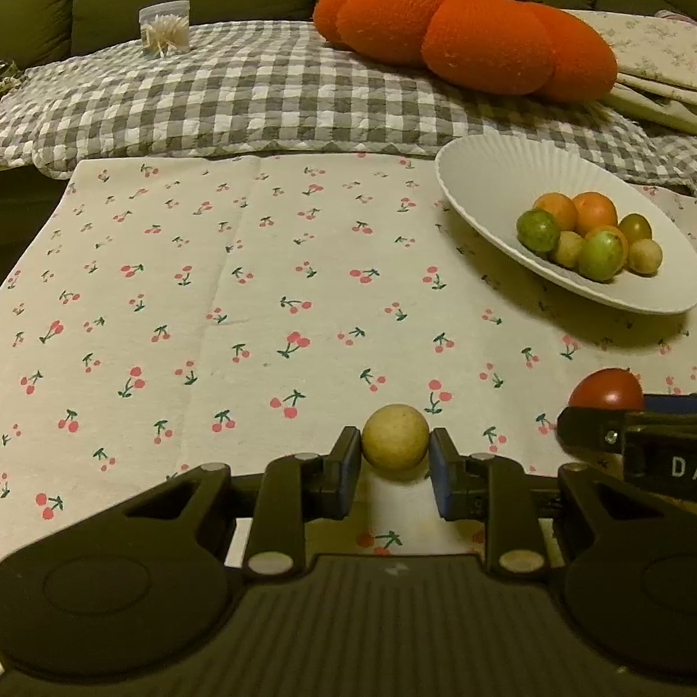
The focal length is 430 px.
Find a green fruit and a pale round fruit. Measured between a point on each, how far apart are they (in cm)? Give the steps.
Green fruit: at (536, 227), depth ≈ 25.3 cm
Pale round fruit: at (396, 431), depth ≈ 14.8 cm
Gap in the image plane ≈ 13.5 cm
Depth gap = 25.3 − 14.8 = 10.5 cm
Distance = √(gap in the image plane² + depth gap²) = √(13.5² + 10.5²) = 17.1 cm
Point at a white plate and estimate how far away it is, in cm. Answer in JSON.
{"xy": [492, 177], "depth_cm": 31.3}
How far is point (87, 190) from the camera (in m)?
0.290
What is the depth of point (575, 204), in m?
0.296
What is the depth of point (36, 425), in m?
0.159
